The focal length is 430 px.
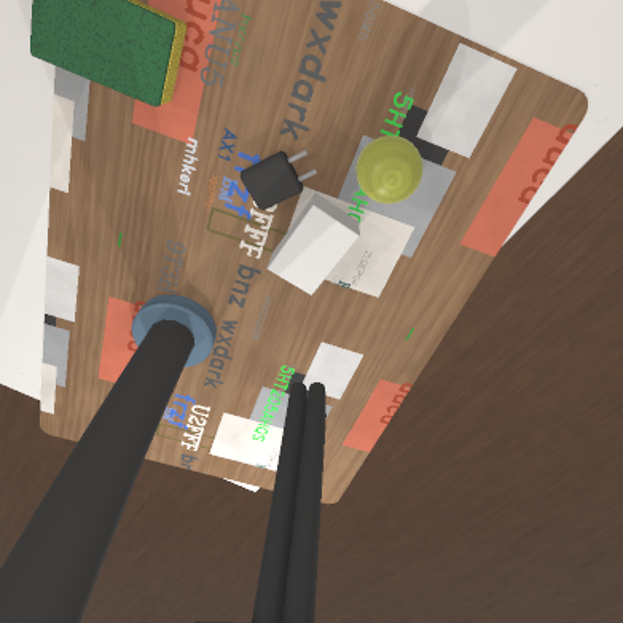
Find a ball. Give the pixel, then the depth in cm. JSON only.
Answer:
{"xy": [389, 169], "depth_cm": 32.8}

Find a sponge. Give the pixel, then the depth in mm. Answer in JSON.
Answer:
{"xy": [104, 35], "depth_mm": 311}

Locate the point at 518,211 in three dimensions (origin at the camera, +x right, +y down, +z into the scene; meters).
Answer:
(0.200, -0.097, 0.395)

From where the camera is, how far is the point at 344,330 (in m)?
0.49

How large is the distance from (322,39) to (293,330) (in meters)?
0.29

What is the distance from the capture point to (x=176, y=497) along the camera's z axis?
72.75 inches

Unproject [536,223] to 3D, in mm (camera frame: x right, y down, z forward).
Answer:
(585, -228, 1067)

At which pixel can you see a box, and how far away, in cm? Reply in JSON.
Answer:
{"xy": [314, 244], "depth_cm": 39.4}

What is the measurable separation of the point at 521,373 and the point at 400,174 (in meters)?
1.23

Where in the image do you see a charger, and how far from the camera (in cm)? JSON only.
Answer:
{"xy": [274, 179], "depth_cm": 37.9}

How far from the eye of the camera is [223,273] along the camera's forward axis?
0.46 meters

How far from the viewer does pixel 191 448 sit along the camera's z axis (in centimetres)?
62.6

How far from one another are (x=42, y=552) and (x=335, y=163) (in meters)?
0.34

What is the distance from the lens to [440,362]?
1.35m

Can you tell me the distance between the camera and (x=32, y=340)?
1.745 feet

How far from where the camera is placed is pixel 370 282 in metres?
0.45

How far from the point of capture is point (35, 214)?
1.432 feet
